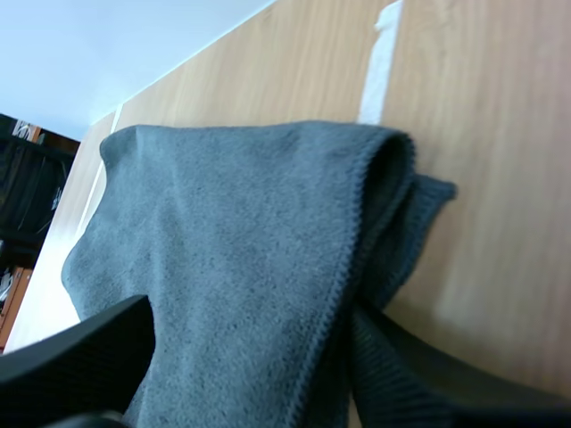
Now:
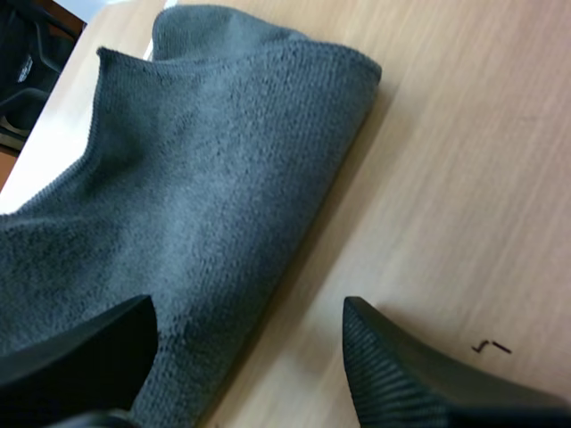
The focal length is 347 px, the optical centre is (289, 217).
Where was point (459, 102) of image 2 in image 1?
[202, 109]
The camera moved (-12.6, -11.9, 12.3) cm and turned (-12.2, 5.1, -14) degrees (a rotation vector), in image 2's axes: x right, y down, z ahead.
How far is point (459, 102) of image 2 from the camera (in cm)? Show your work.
In image 1: (202, 109)
Lens distortion: small
Corrected for the turn = (202, 109) rotated by (12.2, -5.1, 14) degrees = (200, -8)
Disparity in x = 200 − 459 = -259 px
Pixels from centre = 200 − 289 = -89 px
Depth = (focal length × move right − pixels from centre × move ahead) ÷ disparity = (347 × (-12.6) − (-89) × 12.3) ÷ (-259) = (-4372.2 − (-1094.7)) ÷ (-259) = -3277.5 ÷ (-259) = 12.7 cm
